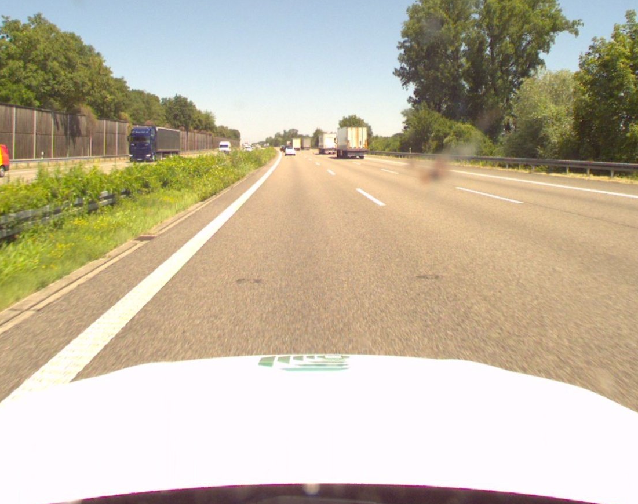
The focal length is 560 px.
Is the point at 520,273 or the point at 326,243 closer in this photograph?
the point at 520,273

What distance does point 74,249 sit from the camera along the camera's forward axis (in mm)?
7788

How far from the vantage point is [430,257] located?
811cm

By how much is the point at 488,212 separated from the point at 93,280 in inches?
359

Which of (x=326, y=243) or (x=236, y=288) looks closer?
(x=236, y=288)

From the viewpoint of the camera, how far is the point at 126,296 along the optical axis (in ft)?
19.7

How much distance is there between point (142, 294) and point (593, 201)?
13.1 meters

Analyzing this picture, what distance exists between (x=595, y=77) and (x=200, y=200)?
22235 millimetres

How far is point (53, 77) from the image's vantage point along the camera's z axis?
5277cm

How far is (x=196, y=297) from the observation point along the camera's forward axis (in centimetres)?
591

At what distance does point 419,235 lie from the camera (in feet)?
32.9

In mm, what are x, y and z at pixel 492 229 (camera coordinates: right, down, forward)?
(3154, -455, 10550)

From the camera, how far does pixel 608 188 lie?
19.6 m

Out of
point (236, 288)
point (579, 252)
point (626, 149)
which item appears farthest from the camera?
point (626, 149)

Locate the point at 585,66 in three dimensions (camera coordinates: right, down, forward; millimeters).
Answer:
(13819, -9519, 28505)

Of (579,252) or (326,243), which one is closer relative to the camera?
(579,252)

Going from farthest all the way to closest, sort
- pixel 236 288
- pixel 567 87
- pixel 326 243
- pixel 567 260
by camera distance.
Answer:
pixel 567 87 > pixel 326 243 > pixel 567 260 > pixel 236 288

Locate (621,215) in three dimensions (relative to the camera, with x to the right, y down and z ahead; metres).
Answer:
(6.42, -0.82, 12.32)

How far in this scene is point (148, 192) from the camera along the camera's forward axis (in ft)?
47.9

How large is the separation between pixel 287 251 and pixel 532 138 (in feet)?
111

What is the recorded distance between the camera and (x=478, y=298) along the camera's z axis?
5910mm

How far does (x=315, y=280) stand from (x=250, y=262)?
1.44 meters

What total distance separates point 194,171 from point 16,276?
1410 centimetres
